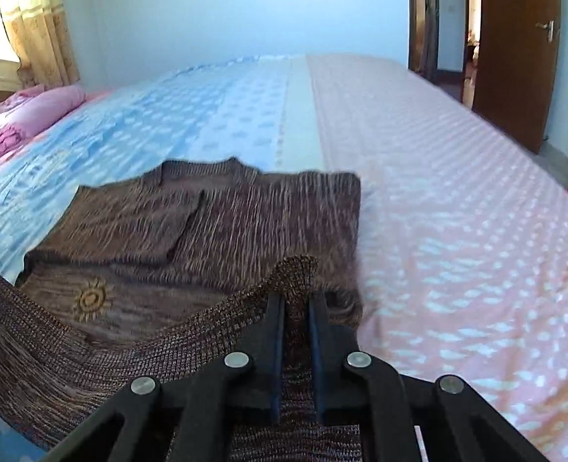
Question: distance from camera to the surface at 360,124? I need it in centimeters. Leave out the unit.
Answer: 53.0

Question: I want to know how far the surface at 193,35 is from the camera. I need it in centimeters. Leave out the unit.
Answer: 188.9

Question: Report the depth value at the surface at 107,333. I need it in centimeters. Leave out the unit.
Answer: 23.1

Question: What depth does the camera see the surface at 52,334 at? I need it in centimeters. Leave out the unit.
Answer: 21.0

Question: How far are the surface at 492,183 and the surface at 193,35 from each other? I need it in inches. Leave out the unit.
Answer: 91.3

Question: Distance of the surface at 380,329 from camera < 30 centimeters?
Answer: Yes.

